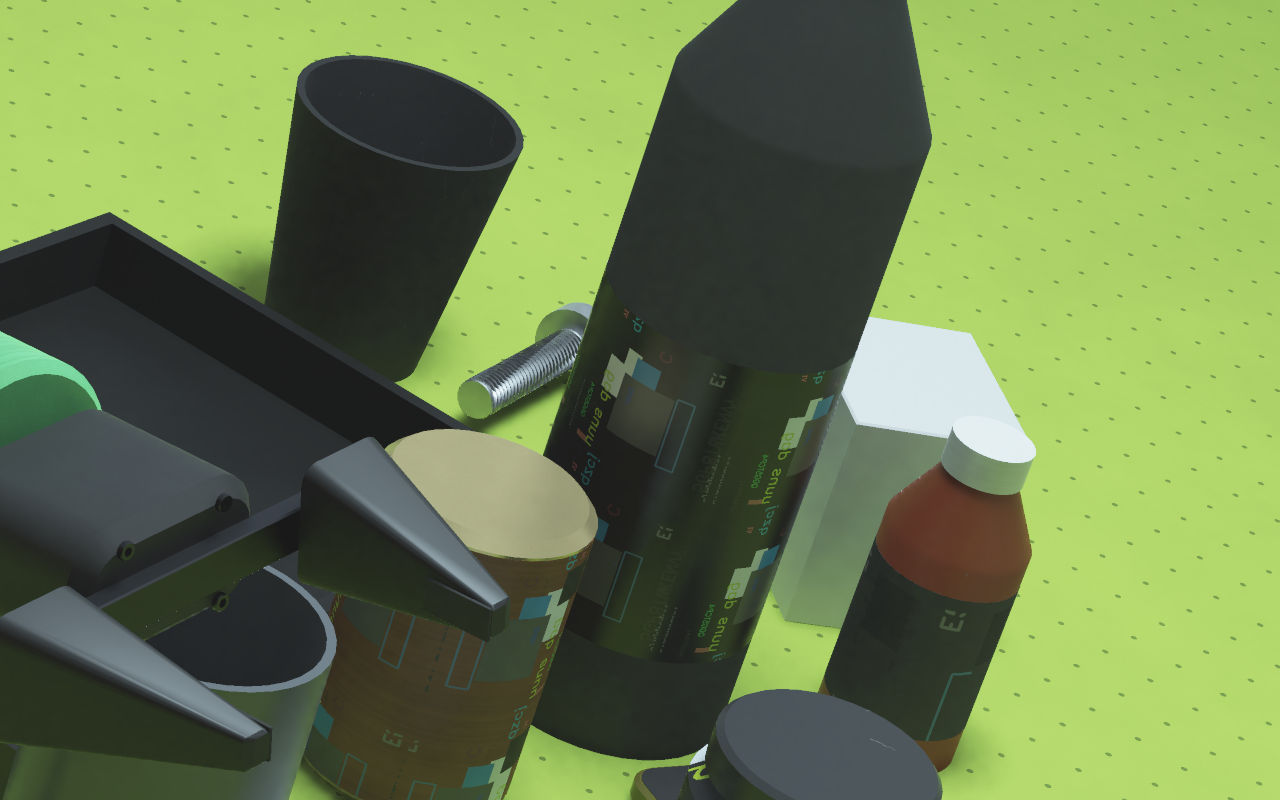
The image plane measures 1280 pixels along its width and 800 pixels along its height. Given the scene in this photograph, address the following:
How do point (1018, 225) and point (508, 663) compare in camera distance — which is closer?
point (508, 663)

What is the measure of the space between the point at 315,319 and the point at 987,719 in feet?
0.959

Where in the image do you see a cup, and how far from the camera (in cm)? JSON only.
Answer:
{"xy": [383, 203], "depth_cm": 181.7}

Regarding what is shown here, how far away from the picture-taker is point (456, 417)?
186.5cm

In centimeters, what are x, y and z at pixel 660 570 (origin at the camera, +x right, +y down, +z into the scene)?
(0.7, 5.7, 165.2)

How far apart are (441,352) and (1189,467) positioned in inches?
12.63

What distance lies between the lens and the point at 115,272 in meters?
1.857

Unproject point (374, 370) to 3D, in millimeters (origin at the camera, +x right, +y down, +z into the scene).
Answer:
(-99, -11, 1863)

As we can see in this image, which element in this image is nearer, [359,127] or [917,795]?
[917,795]

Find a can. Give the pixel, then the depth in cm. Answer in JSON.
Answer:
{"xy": [444, 681], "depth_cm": 158.4}

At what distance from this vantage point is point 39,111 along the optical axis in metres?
1.985

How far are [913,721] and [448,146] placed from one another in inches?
12.31

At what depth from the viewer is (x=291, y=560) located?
1730 mm

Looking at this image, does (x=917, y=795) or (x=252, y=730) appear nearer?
(x=252, y=730)

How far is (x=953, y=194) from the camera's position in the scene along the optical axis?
2183 mm

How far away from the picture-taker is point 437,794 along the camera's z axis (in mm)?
1606

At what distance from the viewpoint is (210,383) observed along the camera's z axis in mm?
1824

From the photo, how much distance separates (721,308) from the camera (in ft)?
5.277

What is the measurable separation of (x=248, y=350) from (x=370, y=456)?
598 mm
